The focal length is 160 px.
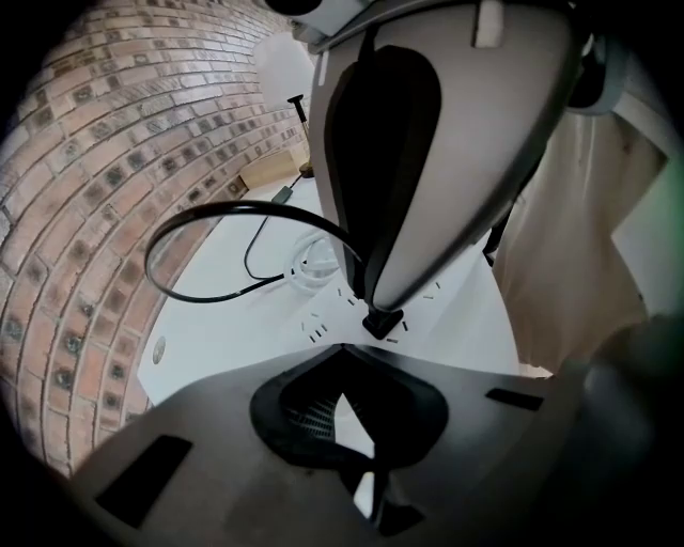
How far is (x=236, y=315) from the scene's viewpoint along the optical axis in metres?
0.19

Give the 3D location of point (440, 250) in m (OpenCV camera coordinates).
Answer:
(0.029, -0.005, 0.043)

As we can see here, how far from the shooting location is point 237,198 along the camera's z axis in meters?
0.50

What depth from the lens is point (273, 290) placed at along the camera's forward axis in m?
0.20

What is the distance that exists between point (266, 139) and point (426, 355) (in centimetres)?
96.1

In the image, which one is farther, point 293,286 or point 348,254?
point 293,286

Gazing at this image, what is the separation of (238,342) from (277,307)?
65 mm

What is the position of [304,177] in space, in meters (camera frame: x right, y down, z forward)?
(-0.114, -0.264, 0.434)

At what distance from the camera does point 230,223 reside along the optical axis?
1.275ft

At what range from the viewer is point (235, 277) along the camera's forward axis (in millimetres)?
236

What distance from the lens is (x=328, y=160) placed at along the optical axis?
72 millimetres

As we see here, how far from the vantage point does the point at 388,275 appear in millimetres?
63

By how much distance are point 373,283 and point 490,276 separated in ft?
0.51

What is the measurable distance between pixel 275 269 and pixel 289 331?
0.384 feet

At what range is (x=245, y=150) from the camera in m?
0.51

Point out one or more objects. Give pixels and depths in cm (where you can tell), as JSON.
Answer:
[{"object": "black plug", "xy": [384, 319]}, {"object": "white power strip", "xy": [320, 319], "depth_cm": 12.5}]

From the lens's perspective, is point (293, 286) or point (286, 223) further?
point (286, 223)

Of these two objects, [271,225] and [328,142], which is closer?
[328,142]
